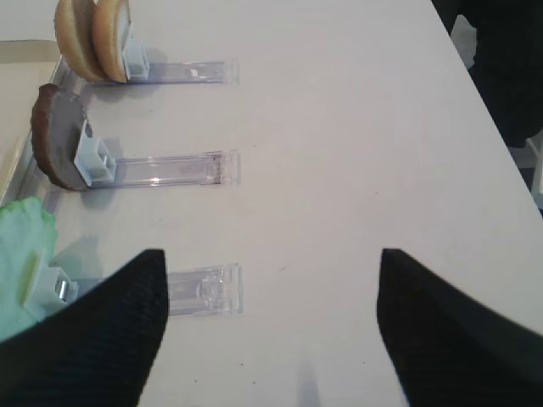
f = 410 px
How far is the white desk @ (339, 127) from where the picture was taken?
0.42 metres
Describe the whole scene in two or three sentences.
A white table has toy-like burger pieces along its left side, including bun halves, a brown patty and a green leafy piece, held upright by white blocks near clear plastic strips. The middle and right of the table are mostly empty. Two dark, blurry gripper fingers reach in from the bottom of the view.
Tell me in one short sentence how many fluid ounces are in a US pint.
There are 16 US fluid ounces in a US pint.
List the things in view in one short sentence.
There are two bun halves, a brown patty, a green lettuce-like piece, clear plastic strips with white blocks, a white table and two dark gripper fingers.
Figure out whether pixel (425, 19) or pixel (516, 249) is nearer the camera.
pixel (516, 249)
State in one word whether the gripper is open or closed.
Open
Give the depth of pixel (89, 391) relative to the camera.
0.07 metres
